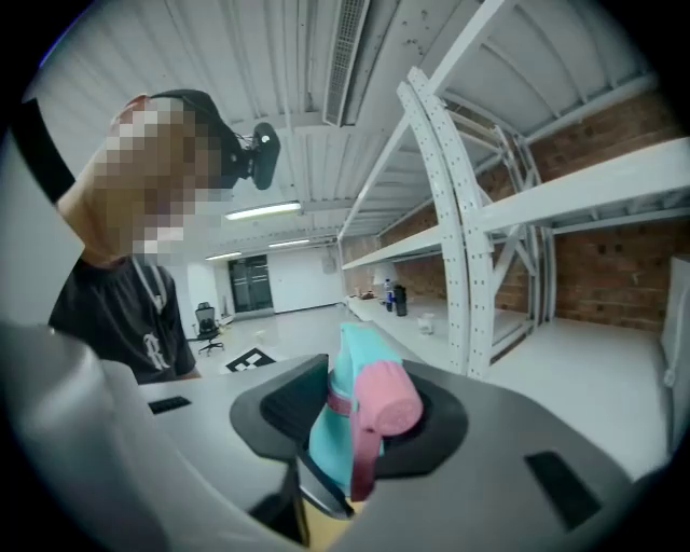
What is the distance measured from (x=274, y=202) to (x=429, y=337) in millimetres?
3337

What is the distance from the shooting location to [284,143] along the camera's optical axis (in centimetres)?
149.4

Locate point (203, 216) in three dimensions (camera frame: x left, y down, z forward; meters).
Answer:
(2.880, -1.195, 2.451)

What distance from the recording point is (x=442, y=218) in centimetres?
39.6

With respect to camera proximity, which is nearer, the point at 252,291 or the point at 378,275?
the point at 378,275

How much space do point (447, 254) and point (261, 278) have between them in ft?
22.421

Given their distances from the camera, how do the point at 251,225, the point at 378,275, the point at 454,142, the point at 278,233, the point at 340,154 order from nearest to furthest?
the point at 454,142 → the point at 378,275 → the point at 340,154 → the point at 251,225 → the point at 278,233

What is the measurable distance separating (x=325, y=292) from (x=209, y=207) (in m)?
5.123

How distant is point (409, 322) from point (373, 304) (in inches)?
24.86

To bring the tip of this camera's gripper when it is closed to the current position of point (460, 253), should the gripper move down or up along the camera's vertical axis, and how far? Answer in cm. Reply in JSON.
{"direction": "up", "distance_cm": 11.2}

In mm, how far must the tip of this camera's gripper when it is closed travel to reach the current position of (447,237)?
423

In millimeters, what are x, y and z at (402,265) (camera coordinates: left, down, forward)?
(-648, -134, 1921)

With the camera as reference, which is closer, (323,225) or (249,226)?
(249,226)

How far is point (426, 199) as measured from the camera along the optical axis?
4.075ft

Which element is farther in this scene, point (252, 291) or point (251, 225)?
point (252, 291)

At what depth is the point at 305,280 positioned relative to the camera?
21.454ft

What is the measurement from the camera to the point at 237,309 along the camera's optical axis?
19.268ft

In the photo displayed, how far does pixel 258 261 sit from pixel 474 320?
6.949m

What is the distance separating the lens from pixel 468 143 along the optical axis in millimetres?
515

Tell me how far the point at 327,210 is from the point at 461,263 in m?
3.366

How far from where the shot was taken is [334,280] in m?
6.872

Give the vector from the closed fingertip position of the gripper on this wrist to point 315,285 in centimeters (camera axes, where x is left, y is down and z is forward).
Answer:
(141.0, 29.8, 655.0)

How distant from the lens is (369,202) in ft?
3.843

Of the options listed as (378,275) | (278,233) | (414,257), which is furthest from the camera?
(278,233)

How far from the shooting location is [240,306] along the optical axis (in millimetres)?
5909

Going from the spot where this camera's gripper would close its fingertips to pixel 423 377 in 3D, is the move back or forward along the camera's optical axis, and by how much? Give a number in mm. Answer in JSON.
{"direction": "back", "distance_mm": 35}

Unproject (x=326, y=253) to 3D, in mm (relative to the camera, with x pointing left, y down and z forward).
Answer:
(975, -957, 6710)
